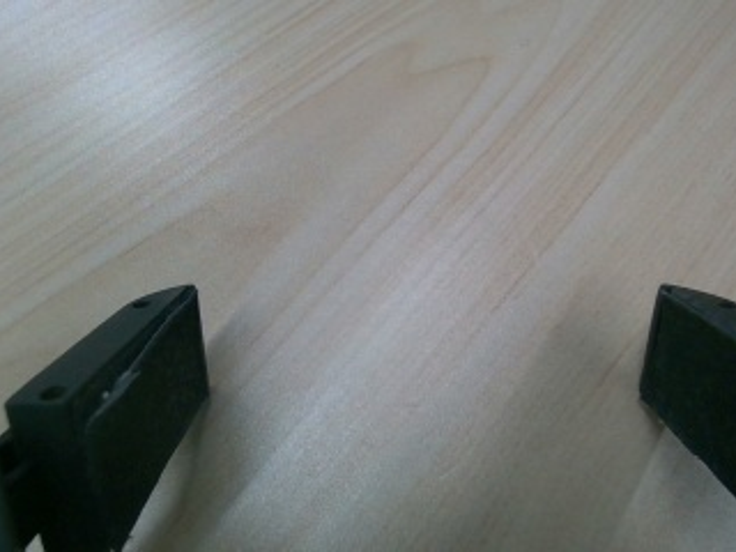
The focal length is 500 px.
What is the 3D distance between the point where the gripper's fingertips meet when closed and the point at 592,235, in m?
0.048

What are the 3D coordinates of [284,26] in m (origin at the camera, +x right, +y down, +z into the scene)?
(-0.026, -0.078, 0.156)

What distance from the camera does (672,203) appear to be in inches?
4.89

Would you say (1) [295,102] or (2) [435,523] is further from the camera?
(1) [295,102]

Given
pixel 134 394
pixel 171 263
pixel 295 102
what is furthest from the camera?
pixel 295 102

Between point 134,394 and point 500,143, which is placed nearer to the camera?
point 134,394

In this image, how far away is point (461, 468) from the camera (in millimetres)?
97

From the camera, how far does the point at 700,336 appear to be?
0.072m

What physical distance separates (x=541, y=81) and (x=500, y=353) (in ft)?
0.278

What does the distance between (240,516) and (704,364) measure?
0.271 feet

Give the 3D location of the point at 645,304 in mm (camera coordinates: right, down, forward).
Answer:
(63, 7, 112)

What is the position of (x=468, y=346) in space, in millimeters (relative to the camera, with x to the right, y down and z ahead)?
(22, 15, 108)

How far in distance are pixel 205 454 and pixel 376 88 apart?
0.347ft

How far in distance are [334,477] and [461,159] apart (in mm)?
84

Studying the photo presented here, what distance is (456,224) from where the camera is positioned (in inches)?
4.81

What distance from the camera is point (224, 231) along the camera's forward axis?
0.122m

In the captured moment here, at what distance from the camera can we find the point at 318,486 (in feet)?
0.314

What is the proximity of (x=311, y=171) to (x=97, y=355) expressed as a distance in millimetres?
77

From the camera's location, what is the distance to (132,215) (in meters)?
0.125

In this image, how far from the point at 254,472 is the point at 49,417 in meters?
0.048

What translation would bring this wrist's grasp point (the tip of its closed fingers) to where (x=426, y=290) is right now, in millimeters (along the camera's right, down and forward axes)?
(3, -4, 1)

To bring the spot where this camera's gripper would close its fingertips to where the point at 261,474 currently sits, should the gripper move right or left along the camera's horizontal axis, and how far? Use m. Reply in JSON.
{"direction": "left", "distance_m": 0.031}

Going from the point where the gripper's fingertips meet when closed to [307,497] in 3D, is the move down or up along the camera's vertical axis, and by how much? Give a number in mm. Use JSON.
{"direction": "down", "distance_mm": 35}

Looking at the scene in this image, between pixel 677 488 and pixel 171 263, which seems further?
pixel 171 263

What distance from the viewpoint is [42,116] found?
0.460 feet

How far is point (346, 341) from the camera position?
109mm

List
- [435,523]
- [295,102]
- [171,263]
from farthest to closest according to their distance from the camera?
1. [295,102]
2. [171,263]
3. [435,523]
